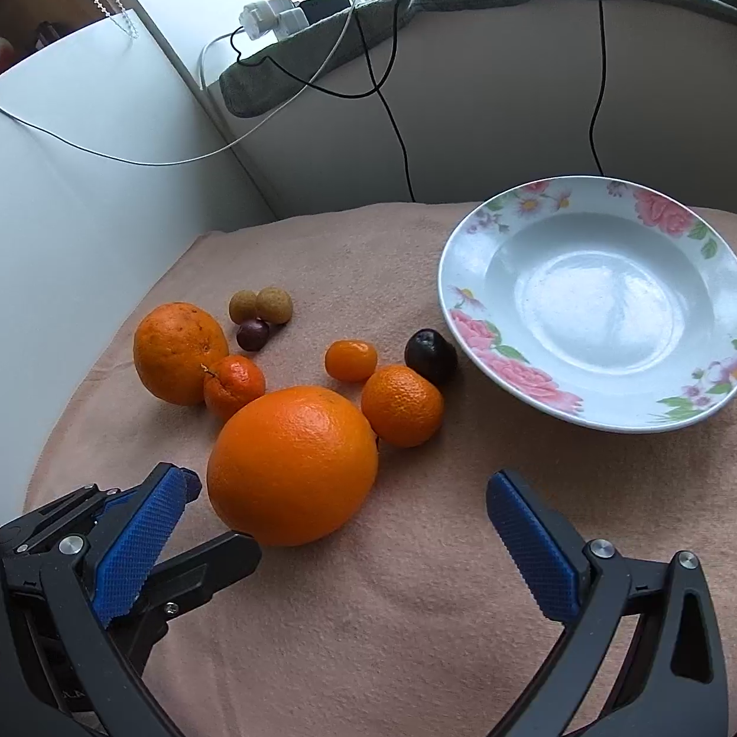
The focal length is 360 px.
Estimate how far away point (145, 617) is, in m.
0.077
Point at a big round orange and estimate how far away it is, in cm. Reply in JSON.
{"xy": [293, 463], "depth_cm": 12.5}
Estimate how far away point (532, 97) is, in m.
0.249
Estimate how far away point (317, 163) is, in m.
0.447
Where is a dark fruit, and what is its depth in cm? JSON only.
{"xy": [431, 356], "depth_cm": 16.2}
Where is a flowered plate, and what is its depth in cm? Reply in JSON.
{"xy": [591, 295], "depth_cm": 15.8}
